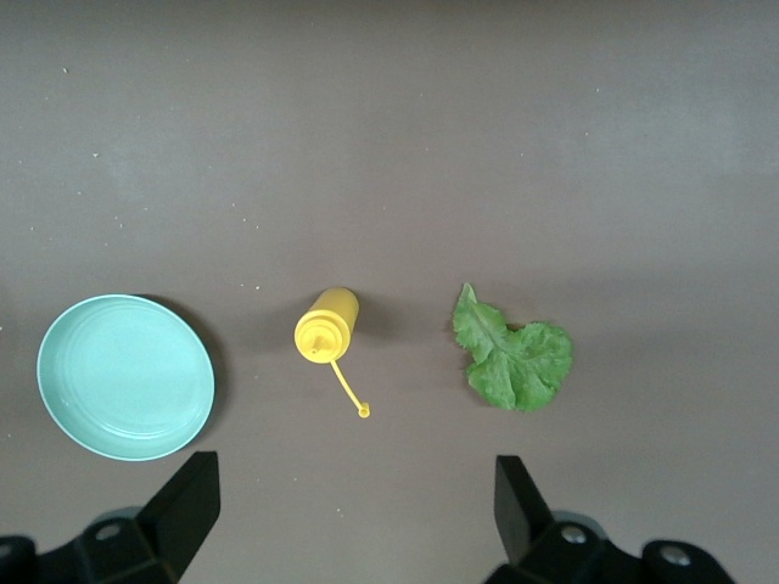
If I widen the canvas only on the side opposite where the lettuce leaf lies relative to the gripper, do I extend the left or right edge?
left
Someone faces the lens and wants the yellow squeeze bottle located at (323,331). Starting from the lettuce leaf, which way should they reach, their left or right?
right
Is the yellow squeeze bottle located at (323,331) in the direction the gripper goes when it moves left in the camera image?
yes
